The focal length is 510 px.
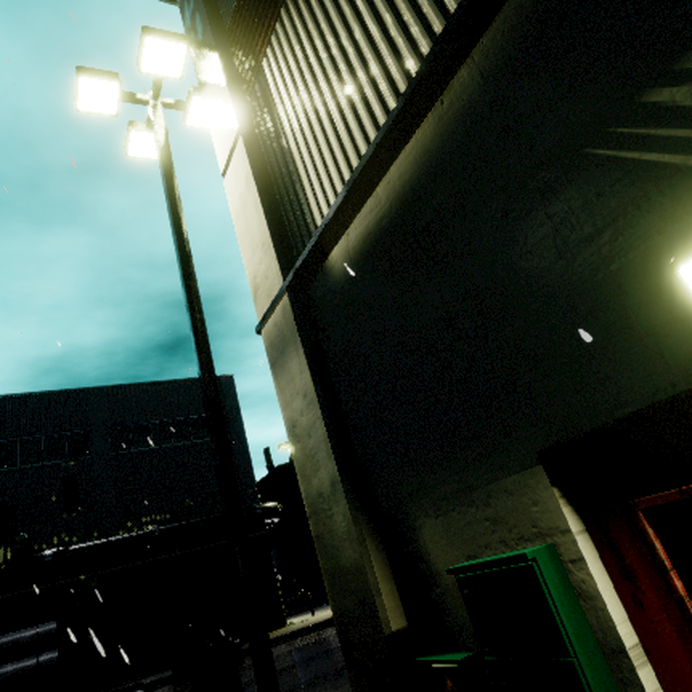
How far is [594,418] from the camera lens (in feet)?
9.54

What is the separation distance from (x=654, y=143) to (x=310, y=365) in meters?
3.51

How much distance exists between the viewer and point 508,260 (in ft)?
10.9

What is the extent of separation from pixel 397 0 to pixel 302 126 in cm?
176

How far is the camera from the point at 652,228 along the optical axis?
258cm

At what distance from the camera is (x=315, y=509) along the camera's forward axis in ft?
17.5

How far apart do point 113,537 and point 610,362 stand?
27749 millimetres

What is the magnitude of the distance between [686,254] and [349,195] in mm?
2685

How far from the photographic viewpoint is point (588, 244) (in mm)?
2856

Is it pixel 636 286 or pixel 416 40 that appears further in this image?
pixel 416 40

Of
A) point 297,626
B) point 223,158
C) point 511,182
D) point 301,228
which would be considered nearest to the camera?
point 511,182

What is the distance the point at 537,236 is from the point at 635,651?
7.50 feet

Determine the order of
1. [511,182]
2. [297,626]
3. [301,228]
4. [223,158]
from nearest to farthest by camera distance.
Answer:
1. [511,182]
2. [301,228]
3. [223,158]
4. [297,626]

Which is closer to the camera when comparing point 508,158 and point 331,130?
point 508,158

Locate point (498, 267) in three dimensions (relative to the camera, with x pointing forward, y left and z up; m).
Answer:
(3.38, -0.97, 0.52)

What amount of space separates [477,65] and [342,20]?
2.00 metres

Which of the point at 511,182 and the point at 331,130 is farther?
the point at 331,130

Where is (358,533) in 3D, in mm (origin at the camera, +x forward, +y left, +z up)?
(4679, -98, -1660)

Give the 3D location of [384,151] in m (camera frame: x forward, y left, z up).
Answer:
(4.05, -0.30, 1.55)

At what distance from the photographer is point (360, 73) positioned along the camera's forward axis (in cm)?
452

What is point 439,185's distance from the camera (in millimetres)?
3784

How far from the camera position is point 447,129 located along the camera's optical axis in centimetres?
367

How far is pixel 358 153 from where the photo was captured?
4.63 metres
